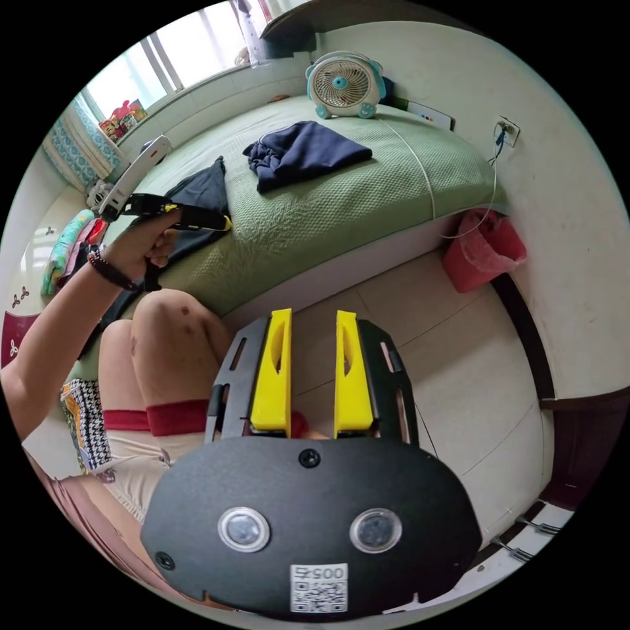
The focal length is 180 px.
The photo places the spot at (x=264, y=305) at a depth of 19.8in.
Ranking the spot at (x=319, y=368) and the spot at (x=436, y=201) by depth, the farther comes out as the spot at (x=319, y=368).
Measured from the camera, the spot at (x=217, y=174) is 14.2in away.
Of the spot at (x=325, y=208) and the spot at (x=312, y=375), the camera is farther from the spot at (x=312, y=375).
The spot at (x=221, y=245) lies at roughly 12.6in from the camera.
